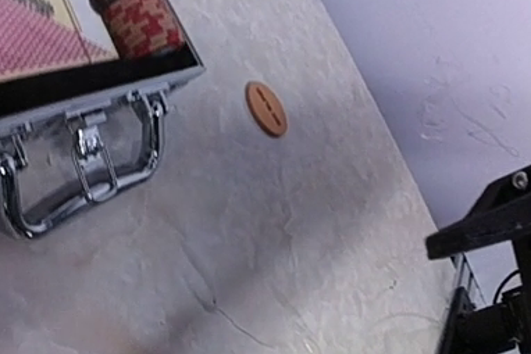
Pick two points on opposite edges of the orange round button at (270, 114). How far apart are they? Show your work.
Physical size ~ 5.2 cm
Edges: (248, 82), (284, 135)
Apparent size = sqrt((284 - 248)**2 + (135 - 82)**2) = 64 px
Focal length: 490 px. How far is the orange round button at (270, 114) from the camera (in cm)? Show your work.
Distance = focal length * physical size / apparent size = 490 * 5.2 / 64 = 39.8 cm
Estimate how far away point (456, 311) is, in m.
0.590
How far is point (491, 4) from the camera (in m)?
0.654
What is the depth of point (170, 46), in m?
0.246
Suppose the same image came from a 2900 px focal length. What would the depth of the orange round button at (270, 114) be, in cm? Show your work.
Distance = focal length * physical size / apparent size = 2900 * 5.2 / 64 = 235.6 cm
